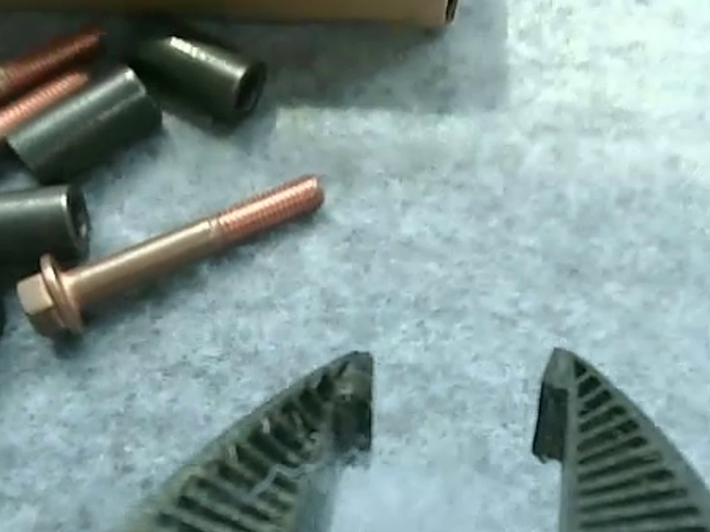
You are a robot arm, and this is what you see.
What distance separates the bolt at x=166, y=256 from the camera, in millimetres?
180 millimetres

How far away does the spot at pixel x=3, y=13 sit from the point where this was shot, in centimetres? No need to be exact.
21 centimetres

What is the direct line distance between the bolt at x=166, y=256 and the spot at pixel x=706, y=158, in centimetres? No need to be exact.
15 centimetres

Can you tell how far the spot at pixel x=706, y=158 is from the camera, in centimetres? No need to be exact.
20 centimetres

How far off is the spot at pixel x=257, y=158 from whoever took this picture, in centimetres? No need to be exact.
20 centimetres

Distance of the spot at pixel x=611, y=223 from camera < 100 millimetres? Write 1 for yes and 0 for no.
0

